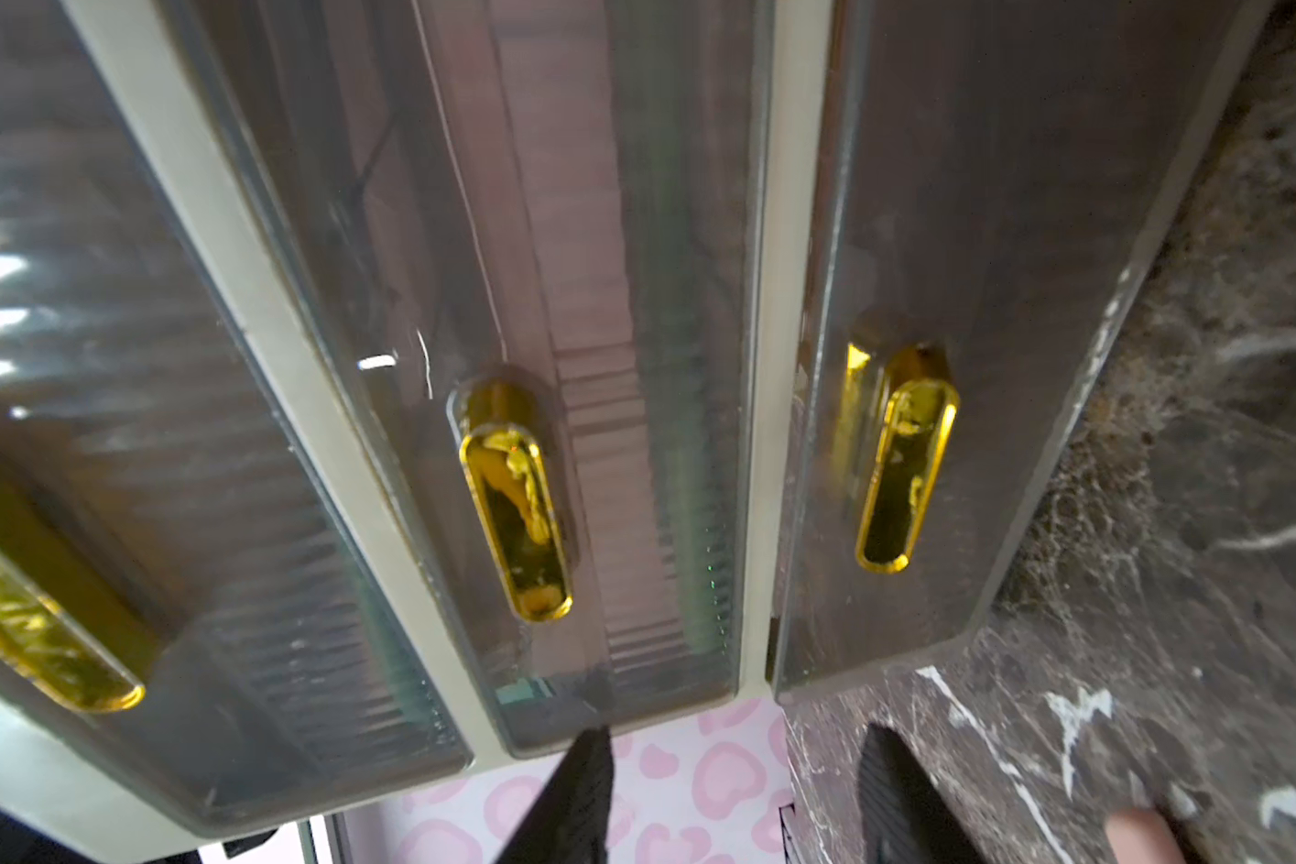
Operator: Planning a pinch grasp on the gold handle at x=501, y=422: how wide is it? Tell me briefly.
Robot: About 0.5 inches.
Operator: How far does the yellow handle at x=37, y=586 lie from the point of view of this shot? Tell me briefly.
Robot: Around 3.7 inches.
